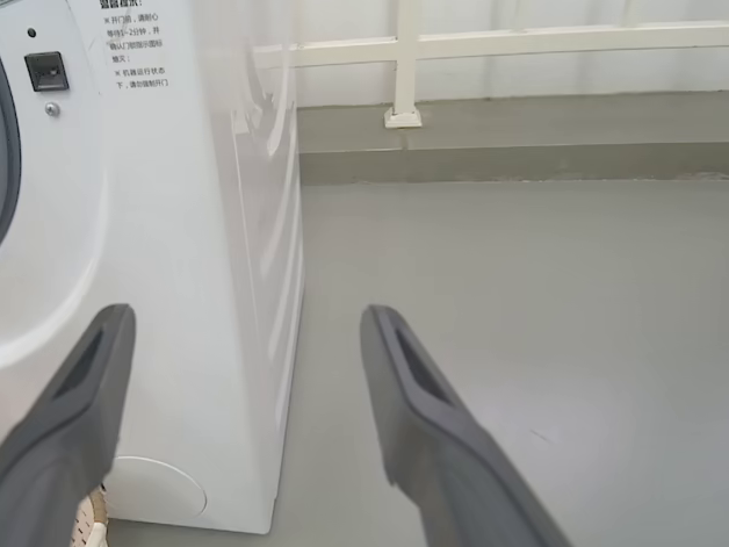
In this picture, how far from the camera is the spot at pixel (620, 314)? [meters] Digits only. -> 0.813
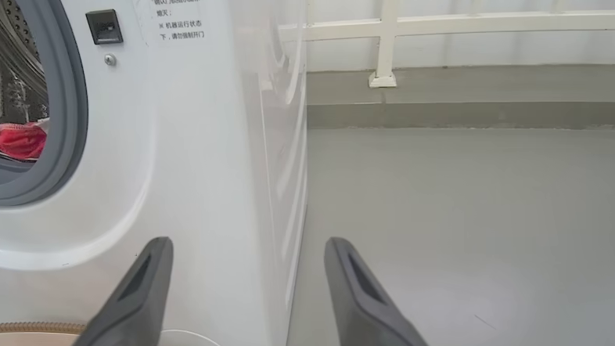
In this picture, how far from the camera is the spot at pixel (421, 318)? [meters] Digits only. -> 0.572
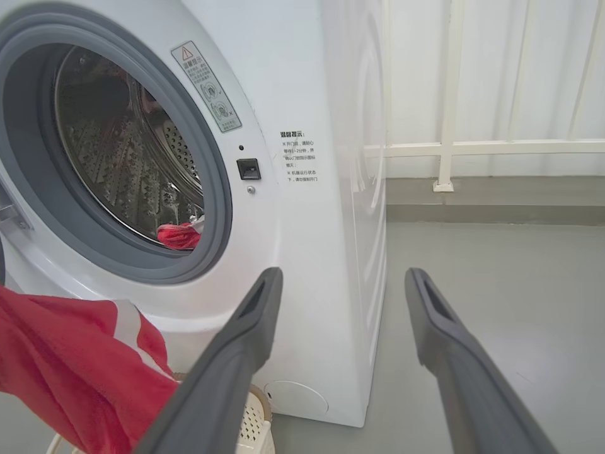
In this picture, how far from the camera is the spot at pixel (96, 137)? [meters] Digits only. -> 0.583
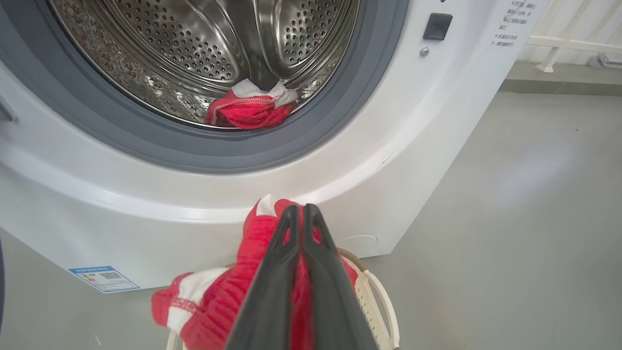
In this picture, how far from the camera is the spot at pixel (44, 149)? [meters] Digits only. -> 0.219
